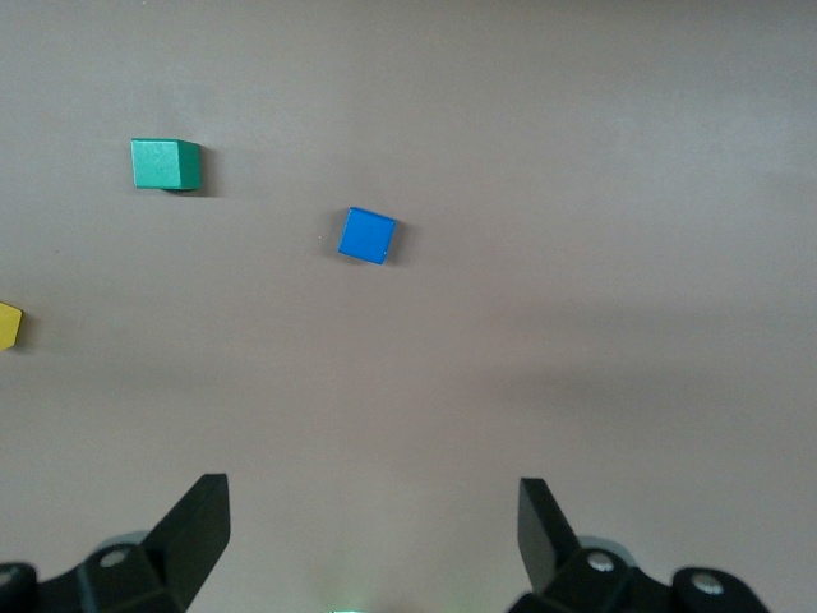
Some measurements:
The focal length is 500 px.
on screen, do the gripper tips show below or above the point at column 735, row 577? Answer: Above
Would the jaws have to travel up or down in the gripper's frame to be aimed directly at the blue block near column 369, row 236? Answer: Up
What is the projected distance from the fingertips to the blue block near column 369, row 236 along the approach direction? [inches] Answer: 14.8 in
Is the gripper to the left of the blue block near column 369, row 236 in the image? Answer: No
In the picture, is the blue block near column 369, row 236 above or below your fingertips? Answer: Above
